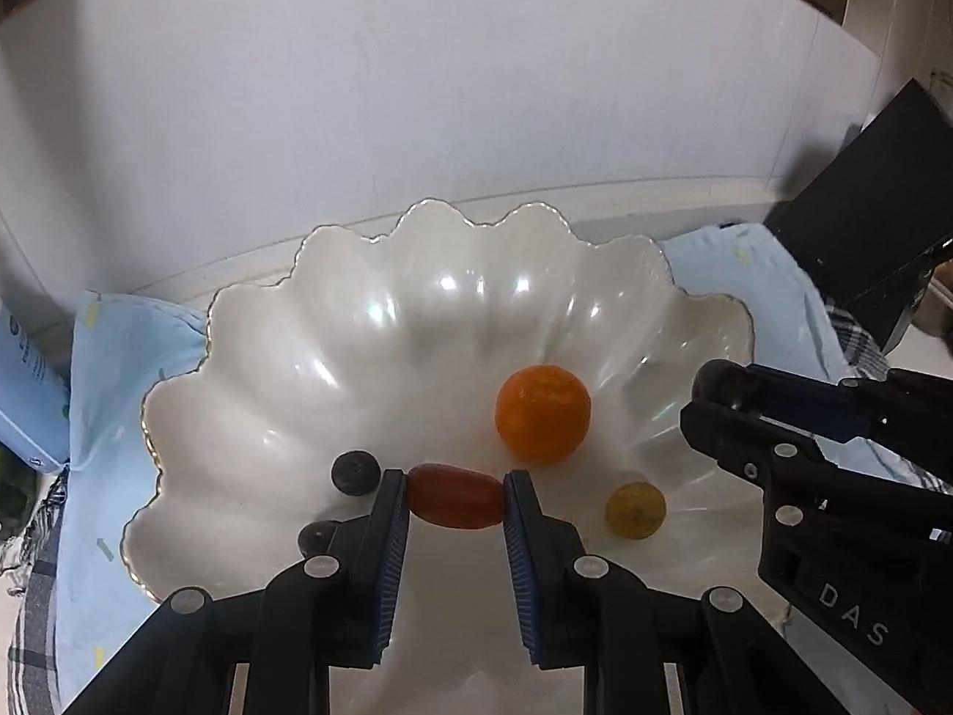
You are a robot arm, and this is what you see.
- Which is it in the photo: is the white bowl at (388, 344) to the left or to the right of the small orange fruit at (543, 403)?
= left
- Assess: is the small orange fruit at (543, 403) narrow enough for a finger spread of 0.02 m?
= no
